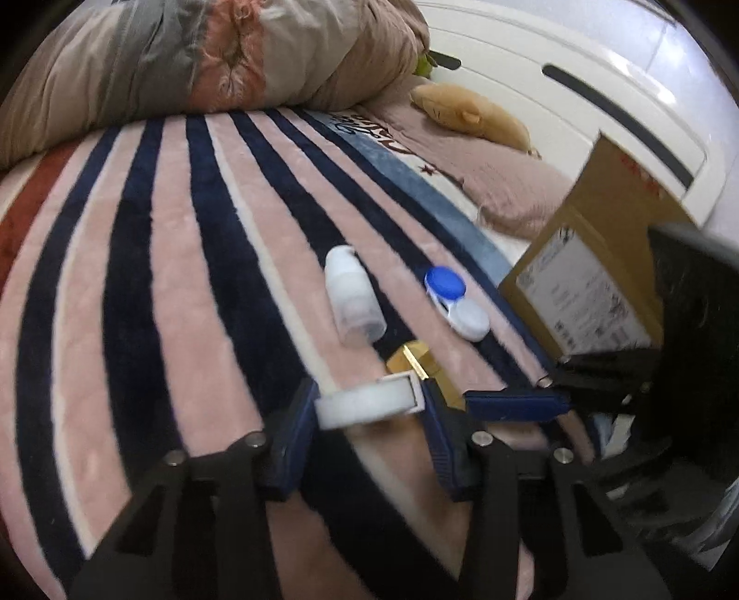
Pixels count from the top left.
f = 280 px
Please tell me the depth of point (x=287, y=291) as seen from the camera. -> 15.6 cm
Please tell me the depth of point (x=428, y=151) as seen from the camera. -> 41.8 cm
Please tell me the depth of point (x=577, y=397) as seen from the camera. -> 11.9 cm
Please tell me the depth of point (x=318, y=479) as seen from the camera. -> 9.9 cm
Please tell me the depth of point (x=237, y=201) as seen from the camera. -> 19.1 cm
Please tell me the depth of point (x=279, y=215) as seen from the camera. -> 19.7 cm
